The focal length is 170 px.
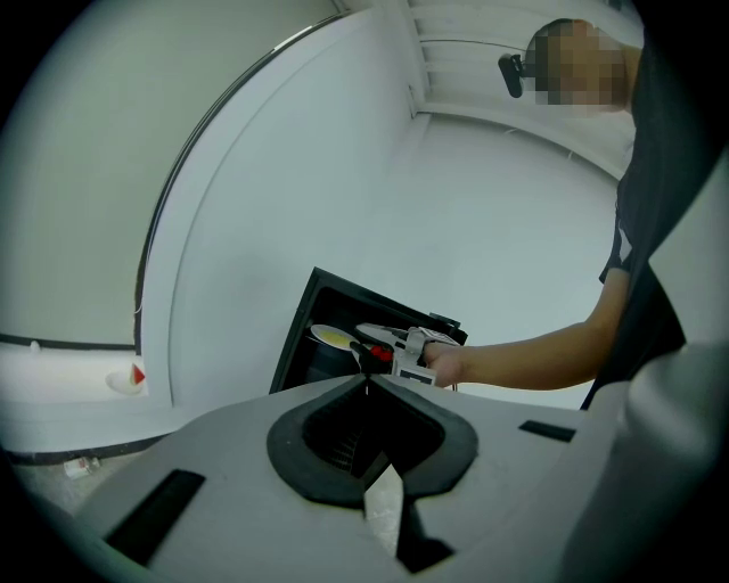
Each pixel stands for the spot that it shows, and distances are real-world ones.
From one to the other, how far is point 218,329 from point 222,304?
0.109 m

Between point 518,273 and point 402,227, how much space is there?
2.613ft

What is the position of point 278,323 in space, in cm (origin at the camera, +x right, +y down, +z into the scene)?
(-43.1, 16.4, 79.5)

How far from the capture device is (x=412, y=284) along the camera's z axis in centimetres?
104.5

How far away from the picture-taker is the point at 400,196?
3.673ft

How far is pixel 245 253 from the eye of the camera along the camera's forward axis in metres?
0.557

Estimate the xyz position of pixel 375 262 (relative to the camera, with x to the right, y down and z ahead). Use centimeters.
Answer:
(6.8, -19.2, 113.1)

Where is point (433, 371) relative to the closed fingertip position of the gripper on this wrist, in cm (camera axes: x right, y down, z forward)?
(7.7, 4.7, 8.5)

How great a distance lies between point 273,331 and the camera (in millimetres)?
783

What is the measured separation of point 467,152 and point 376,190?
80.1 cm

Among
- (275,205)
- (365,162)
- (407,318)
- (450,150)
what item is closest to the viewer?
(407,318)

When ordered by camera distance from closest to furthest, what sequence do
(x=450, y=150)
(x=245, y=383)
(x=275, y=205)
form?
(x=275, y=205)
(x=245, y=383)
(x=450, y=150)

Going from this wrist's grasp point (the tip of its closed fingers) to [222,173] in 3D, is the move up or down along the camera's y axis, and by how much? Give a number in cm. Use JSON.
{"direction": "up", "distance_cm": 42.2}

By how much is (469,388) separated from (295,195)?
1355 mm

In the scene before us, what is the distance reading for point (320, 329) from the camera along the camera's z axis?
0.466m

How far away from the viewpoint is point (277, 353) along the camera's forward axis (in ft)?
2.773

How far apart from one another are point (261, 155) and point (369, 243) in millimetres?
816

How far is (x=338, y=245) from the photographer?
3.294 feet

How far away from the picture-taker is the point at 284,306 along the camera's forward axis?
2.607ft

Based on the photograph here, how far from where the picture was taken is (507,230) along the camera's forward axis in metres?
0.872

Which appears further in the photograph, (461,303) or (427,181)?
(427,181)

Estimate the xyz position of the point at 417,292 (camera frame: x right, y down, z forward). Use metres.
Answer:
(0.322, 0.005, 1.031)

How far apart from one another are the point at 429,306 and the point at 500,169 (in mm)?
1152

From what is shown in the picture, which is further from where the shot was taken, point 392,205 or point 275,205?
point 392,205

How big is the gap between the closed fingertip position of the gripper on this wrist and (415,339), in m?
0.166

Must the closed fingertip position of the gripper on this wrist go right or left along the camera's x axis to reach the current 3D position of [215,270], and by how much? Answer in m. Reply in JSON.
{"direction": "left", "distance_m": 0.524}
